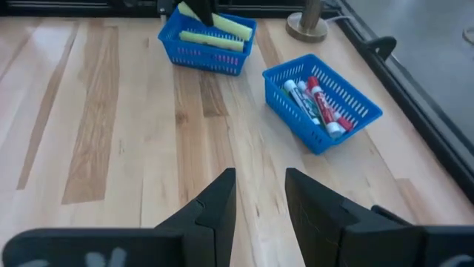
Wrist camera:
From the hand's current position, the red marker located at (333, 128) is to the right.
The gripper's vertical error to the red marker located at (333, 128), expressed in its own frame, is 6 centimetres down.
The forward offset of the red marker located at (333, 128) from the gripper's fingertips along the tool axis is 23 centimetres.
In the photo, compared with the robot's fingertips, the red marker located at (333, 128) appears higher.
